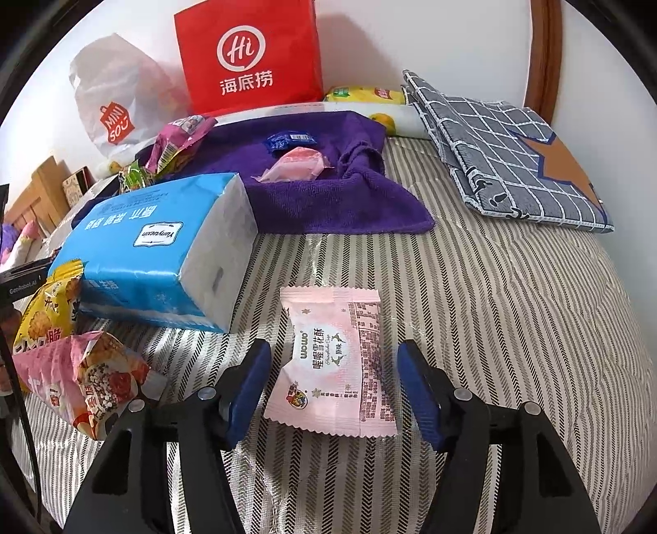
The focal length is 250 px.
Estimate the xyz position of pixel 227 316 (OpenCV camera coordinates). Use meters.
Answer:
(-0.058, 0.020, 0.128)

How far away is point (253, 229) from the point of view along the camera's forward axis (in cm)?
16.8

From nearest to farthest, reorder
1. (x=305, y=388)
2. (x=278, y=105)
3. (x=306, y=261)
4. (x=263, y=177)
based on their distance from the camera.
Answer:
(x=305, y=388), (x=306, y=261), (x=263, y=177), (x=278, y=105)

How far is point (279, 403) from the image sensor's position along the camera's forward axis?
4.10 inches

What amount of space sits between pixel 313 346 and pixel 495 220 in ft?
0.613

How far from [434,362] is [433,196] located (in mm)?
157

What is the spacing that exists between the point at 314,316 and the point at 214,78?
1.387 ft

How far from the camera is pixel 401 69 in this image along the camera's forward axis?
13.86 inches

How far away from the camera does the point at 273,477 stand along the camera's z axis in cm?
8.3

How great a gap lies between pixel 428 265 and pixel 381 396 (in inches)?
3.59

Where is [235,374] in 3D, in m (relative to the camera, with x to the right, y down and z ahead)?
(-0.036, 0.035, 0.083)

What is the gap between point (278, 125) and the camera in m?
0.287

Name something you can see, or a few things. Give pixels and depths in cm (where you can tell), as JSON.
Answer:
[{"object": "pink snack packet", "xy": [332, 362], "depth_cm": 11.6}, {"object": "bed", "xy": [513, 329], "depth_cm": 12.5}, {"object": "paper bag", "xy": [250, 58]}, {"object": "tissue pack", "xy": [152, 247], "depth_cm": 9.3}, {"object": "folded cloth", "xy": [505, 152], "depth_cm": 22.6}]

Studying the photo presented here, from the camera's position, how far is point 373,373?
0.371ft

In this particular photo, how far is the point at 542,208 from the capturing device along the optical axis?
6.69 inches

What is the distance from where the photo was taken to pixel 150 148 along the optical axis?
0.286 m

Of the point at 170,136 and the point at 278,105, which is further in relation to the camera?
the point at 278,105

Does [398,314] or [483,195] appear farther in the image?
[483,195]
